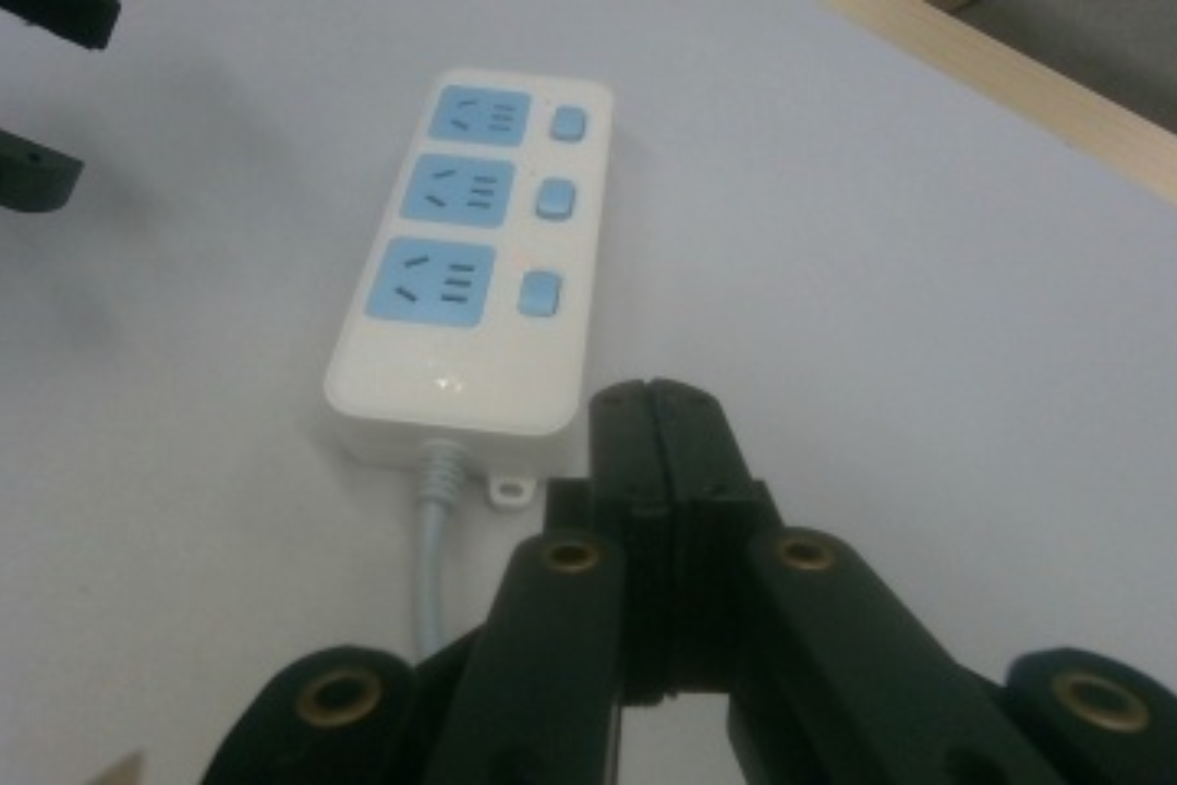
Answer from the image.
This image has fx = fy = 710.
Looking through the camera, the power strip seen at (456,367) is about 19.8 cm away.
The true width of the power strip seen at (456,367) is 6.8 cm.
